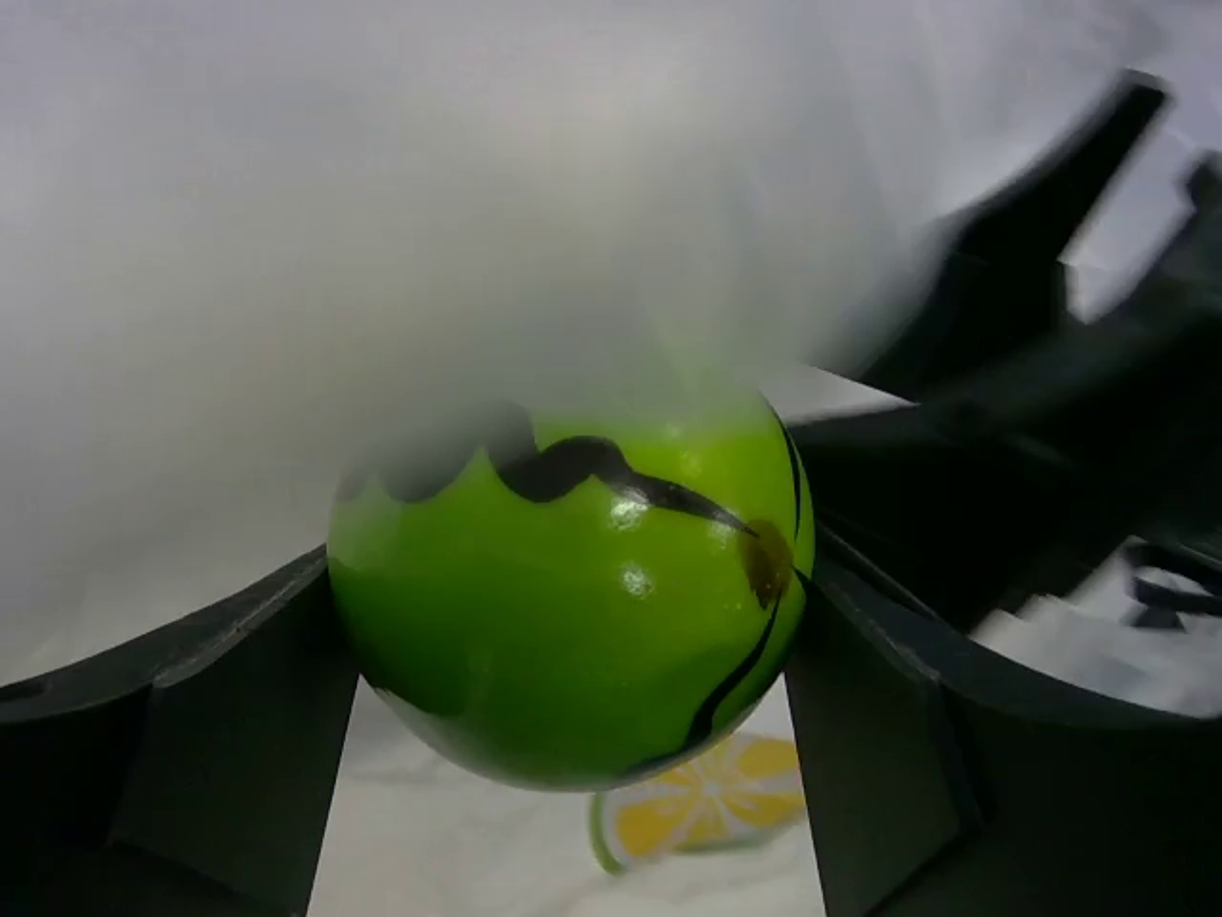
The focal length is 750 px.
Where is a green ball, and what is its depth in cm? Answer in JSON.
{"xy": [569, 593], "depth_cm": 10.0}
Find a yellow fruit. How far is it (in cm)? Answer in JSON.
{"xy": [736, 793], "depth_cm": 32.3}
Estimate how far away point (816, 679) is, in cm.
11.8
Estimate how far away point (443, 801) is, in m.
0.268
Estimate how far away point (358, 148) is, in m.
0.295
